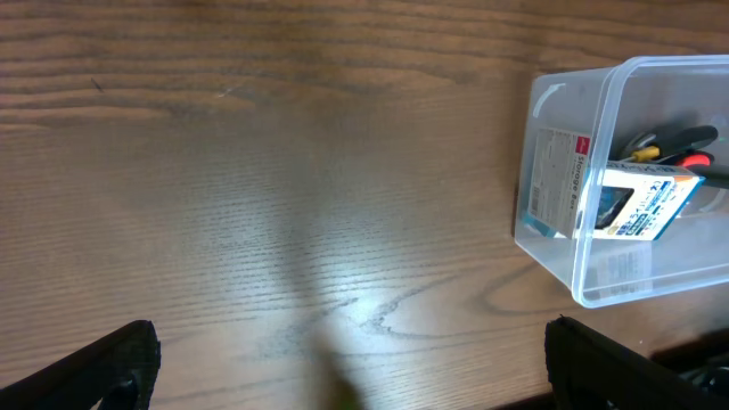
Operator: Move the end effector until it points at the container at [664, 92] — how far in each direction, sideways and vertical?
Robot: 29.3 centimeters right, 1.4 centimeters up
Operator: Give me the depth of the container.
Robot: 36.0 centimeters
